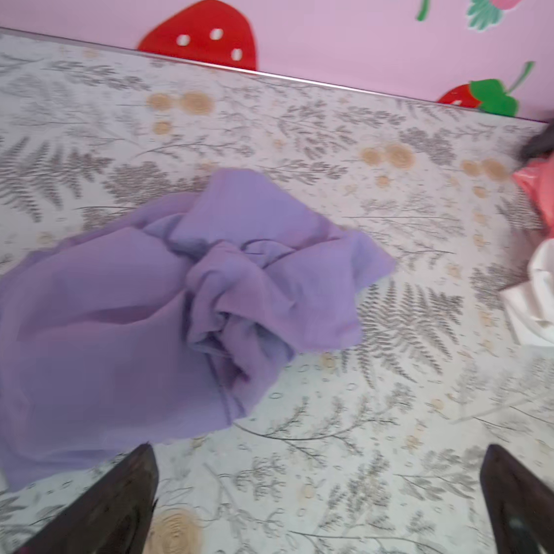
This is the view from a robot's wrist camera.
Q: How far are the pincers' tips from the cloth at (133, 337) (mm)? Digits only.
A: 163
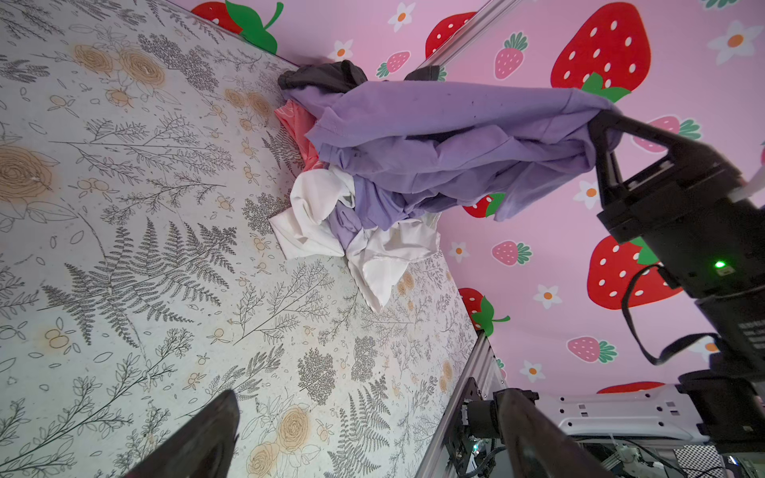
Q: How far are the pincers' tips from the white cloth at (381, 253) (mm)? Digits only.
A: 363
